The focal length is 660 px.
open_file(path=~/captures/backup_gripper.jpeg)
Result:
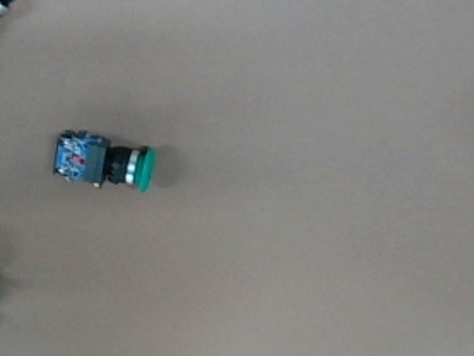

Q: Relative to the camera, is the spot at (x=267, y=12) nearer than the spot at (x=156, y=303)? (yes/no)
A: Yes
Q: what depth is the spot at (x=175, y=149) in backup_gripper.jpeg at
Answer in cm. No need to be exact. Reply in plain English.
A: Depth: 56 centimeters.
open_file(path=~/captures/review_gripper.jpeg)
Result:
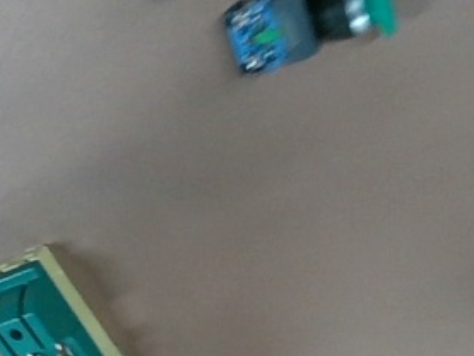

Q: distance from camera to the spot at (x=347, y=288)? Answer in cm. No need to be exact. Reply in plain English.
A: Approximately 41 centimeters.
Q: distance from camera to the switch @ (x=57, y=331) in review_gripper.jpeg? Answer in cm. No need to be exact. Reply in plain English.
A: It's 41 centimeters away.
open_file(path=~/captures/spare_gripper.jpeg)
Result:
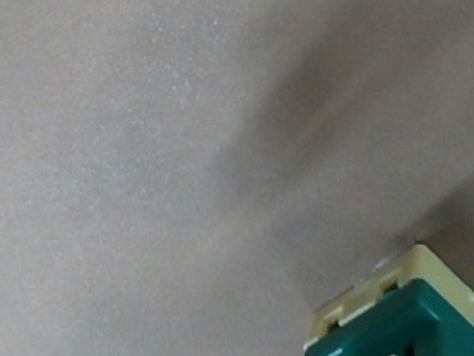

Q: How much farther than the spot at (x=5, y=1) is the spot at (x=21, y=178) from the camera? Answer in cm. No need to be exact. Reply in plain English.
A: I'd say 3 centimeters.
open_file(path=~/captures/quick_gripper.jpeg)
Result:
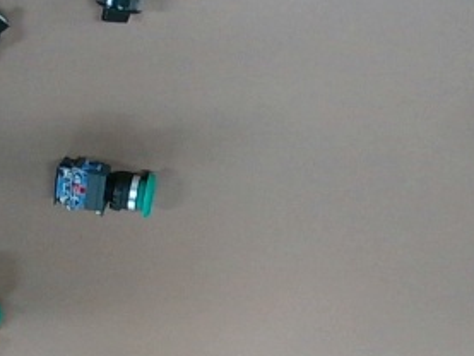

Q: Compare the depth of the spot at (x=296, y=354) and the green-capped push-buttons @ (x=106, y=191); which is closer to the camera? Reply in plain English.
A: It looks like the green-capped push-buttons @ (x=106, y=191) is nearer.
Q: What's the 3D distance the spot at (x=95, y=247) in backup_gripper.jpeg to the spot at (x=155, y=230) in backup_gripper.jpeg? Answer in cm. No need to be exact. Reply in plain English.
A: 6 centimeters
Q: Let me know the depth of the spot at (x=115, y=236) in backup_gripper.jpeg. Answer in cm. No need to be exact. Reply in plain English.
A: That's 59 centimeters.
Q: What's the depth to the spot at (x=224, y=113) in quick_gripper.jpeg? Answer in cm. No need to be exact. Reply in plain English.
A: I'd estimate 54 centimeters.
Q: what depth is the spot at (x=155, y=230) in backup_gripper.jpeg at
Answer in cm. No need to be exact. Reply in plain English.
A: 59 centimeters, roughly.
